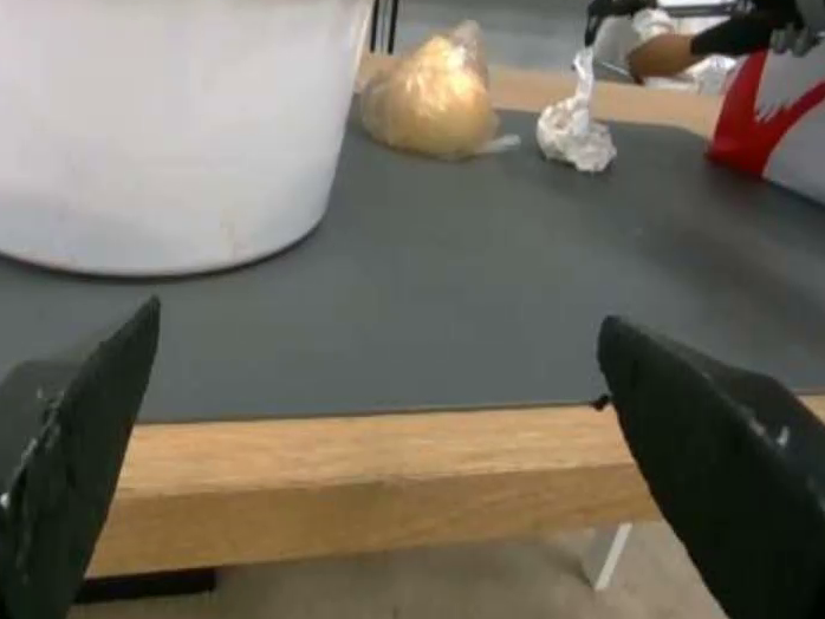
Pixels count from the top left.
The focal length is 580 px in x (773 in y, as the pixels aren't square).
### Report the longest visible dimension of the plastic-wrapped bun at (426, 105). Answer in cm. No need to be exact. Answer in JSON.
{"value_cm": 9}

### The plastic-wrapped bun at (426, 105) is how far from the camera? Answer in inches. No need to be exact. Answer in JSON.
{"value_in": 15}

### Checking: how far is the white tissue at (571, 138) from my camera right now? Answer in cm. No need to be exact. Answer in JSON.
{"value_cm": 43}

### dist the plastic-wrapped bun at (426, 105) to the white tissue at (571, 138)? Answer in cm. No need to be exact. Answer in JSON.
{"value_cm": 12}

